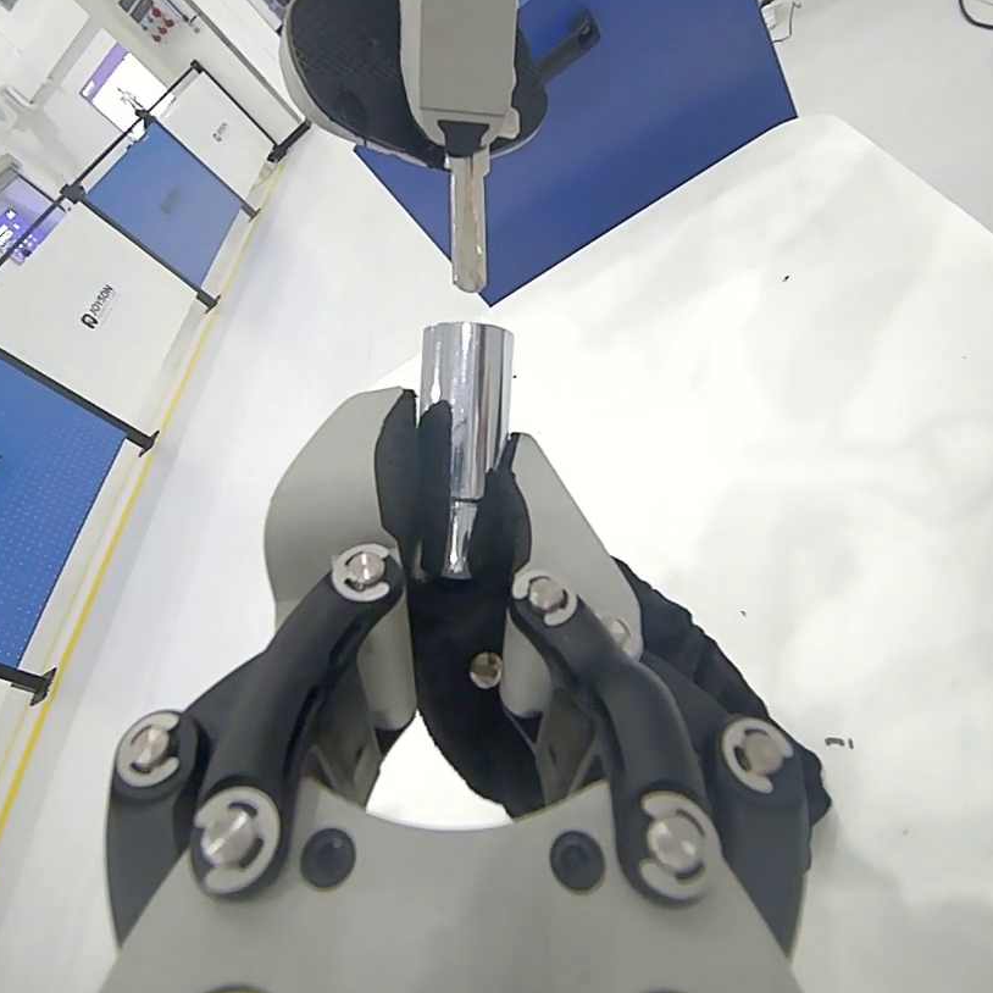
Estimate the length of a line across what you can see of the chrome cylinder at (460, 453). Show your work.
Actual span ≈ 5.0 cm
Opposite edges: (453, 577), (469, 322)
Apparent span = √((469 − 453)² + (577 − 322)²) = 256 px
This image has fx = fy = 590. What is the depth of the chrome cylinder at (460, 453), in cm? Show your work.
Depth = focal length × actual span ÷ apparent span = 590 × 5.0 ÷ 256 = 11.5 cm
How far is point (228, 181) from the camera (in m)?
5.159
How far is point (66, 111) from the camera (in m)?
4.961
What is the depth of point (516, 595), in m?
0.089
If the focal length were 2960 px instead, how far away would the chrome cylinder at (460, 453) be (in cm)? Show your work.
Depth = focal length × actual span ÷ apparent span = 2960 × 5.0 ÷ 256 = 57.8 cm
